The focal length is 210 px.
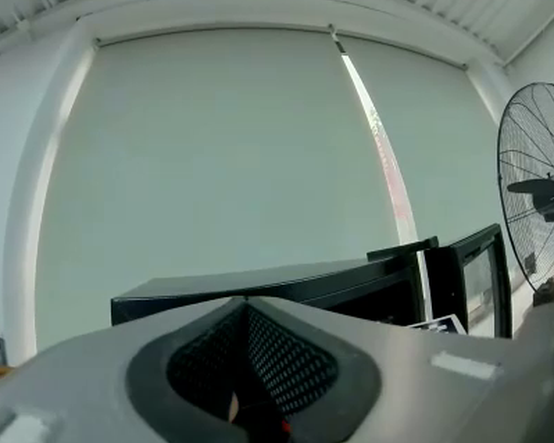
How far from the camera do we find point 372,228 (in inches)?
36.78

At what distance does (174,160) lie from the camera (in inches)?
31.12

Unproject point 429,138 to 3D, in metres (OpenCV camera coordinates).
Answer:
(0.977, -0.488, 1.141)

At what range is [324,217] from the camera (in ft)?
2.91

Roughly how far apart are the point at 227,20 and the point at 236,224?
1.36 metres

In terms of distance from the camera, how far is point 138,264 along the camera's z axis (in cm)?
68.2

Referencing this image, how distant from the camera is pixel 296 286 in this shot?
7.56 inches

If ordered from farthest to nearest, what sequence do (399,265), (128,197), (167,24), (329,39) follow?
(329,39) → (167,24) → (128,197) → (399,265)

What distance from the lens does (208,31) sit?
1.00 m

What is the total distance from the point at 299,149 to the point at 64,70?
1.39 meters

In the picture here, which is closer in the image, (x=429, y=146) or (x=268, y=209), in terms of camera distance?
(x=268, y=209)

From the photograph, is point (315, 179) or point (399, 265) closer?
point (399, 265)

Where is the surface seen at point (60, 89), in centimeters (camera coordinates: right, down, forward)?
(-112.3, -68.4, 60.6)

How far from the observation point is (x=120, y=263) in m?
0.66

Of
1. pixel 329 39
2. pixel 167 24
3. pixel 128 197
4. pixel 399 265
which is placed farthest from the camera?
pixel 329 39

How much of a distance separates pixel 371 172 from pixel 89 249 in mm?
1309

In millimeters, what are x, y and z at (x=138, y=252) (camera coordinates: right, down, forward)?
(-523, 130, 690)

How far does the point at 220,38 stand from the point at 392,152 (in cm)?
124.4

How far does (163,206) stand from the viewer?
74.5 centimetres

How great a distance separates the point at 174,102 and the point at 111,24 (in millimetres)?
916

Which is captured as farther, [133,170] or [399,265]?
[133,170]

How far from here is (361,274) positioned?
0.23 meters

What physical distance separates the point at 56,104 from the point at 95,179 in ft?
1.75
